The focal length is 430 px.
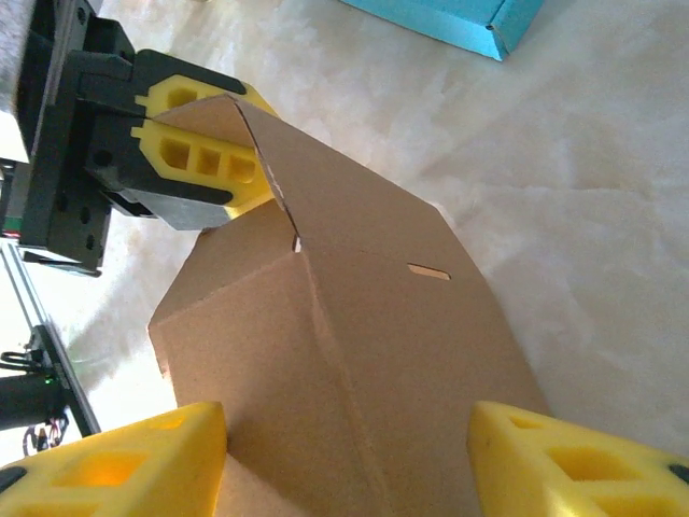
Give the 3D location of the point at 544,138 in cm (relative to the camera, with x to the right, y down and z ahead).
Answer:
(10.2, -6.4, 21.5)

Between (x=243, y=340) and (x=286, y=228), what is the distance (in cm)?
3.2

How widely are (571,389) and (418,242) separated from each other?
0.11 metres

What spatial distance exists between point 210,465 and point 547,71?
23.3 cm

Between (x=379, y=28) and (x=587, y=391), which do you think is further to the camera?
(x=379, y=28)

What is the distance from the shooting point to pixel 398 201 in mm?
179

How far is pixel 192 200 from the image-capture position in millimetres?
150

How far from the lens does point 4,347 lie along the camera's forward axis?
0.64m

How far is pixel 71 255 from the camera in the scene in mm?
149

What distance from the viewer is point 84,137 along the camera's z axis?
14.5cm

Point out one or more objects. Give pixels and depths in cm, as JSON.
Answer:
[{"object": "creased cardboard panel", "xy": [355, 345], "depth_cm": 9.5}]

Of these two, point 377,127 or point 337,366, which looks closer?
point 337,366

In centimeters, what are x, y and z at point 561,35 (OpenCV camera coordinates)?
(11.0, -11.6, 21.3)

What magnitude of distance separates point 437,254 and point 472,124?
10.1 centimetres

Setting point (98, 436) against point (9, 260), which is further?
point (9, 260)

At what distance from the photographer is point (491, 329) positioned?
0.19m

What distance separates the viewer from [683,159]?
0.18 meters

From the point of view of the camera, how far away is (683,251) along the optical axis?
180 millimetres
